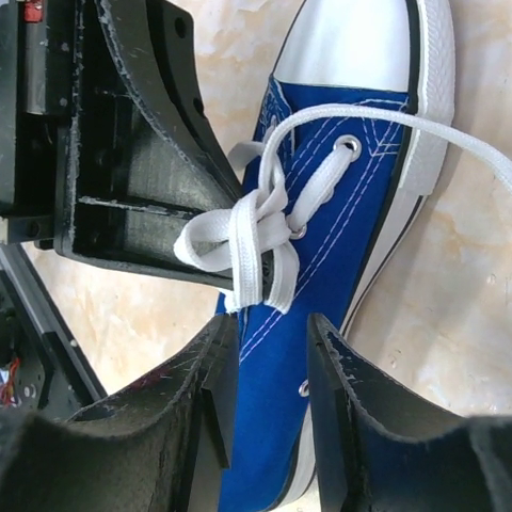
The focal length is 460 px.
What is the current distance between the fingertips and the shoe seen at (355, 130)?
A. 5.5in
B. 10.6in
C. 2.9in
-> C.
